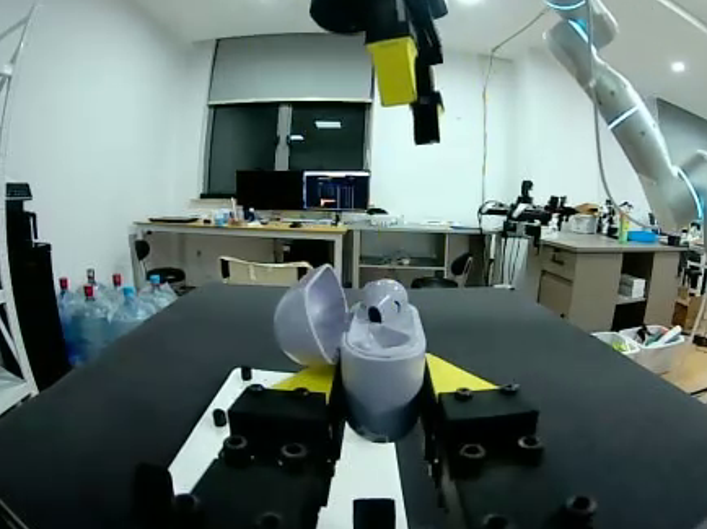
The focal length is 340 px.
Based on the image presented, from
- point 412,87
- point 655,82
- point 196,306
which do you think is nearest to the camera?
point 412,87

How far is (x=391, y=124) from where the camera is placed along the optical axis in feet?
8.755

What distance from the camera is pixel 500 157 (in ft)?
8.716

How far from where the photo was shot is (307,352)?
10.4 cm

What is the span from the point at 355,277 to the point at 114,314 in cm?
168.4

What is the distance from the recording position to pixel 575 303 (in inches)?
60.87

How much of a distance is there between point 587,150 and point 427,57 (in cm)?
312.0

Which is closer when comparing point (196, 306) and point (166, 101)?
point (196, 306)

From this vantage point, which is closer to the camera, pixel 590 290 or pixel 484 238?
pixel 590 290

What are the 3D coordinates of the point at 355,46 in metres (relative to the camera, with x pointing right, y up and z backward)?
(-0.010, 1.944, -2.629)

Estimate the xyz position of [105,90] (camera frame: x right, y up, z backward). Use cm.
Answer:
(-174.0, 111.0, -165.8)

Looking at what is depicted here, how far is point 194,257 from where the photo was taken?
273.2cm

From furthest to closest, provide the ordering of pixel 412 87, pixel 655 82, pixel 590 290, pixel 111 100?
1. pixel 655 82
2. pixel 111 100
3. pixel 590 290
4. pixel 412 87

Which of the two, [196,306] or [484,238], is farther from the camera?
[484,238]

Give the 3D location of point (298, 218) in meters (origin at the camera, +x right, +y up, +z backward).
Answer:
(-0.427, 0.350, -2.638)

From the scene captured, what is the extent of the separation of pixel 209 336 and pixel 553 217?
6.658ft

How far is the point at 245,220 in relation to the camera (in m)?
2.368

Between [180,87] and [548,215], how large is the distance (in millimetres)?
3201

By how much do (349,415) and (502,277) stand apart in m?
2.542

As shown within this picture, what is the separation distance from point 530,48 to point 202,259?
348.0 centimetres

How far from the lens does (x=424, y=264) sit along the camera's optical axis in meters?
2.591

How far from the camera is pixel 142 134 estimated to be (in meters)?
2.195

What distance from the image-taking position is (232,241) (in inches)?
106.22
